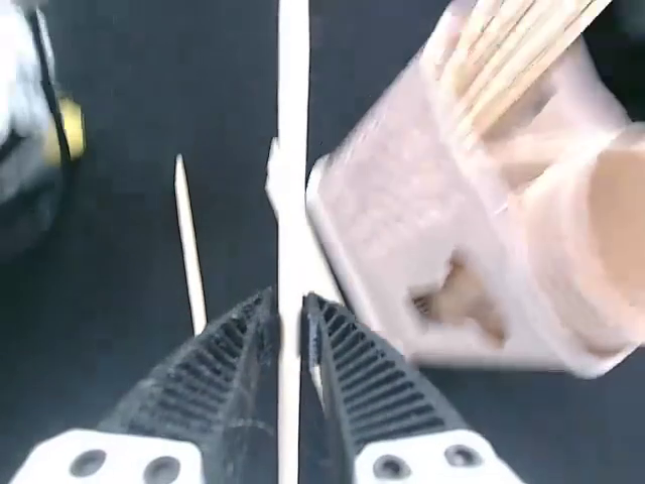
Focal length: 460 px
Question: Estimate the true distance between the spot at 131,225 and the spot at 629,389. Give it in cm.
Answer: Around 39.7cm.

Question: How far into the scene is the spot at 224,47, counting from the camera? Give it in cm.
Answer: Around 30.4cm.

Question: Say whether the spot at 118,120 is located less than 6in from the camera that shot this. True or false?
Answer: False.

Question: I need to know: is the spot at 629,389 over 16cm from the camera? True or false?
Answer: True.

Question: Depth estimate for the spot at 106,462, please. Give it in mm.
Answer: Around 72mm.

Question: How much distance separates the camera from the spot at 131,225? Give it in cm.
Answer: Around 26.8cm.

